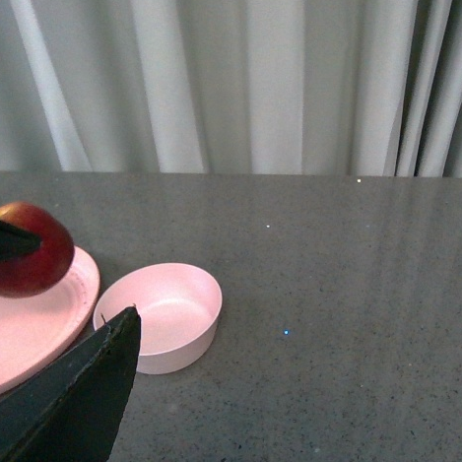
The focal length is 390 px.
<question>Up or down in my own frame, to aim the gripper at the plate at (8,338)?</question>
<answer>Down.</answer>
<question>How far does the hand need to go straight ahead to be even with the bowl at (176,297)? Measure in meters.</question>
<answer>~0.268 meters.</answer>
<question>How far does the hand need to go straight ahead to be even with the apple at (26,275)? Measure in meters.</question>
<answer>~0.160 meters.</answer>
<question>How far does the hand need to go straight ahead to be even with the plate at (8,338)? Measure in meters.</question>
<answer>~0.210 meters.</answer>
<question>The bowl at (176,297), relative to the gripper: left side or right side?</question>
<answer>Left.</answer>
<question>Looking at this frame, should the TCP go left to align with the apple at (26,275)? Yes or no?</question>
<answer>Yes.</answer>
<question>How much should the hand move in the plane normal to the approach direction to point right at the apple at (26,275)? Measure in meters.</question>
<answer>Left 0.192 meters, down 0.107 meters.</answer>
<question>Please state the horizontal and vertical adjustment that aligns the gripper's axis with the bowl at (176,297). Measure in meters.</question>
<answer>Left 0.114 meters, down 0.216 meters.</answer>
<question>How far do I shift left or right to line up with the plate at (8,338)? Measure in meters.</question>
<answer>Left 0.275 meters.</answer>
